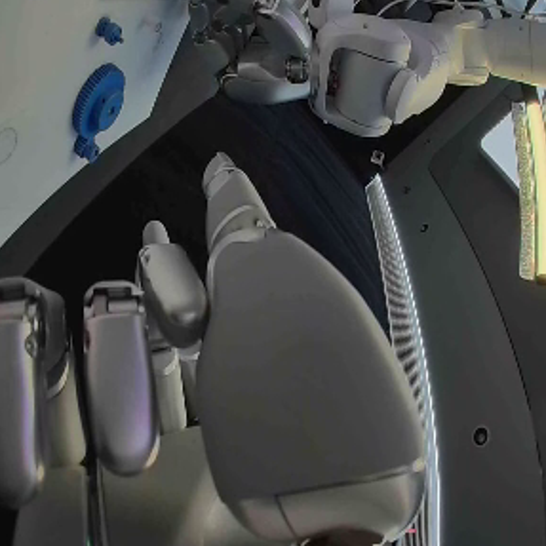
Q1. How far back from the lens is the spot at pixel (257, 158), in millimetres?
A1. 1365 mm

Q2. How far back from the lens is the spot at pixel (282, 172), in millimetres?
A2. 1533 mm

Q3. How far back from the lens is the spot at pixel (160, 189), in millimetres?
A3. 759 mm

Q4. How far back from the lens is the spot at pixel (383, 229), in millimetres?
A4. 2471 mm

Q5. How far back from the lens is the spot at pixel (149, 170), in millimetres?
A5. 745 mm

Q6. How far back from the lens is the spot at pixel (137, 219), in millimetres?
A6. 651 mm

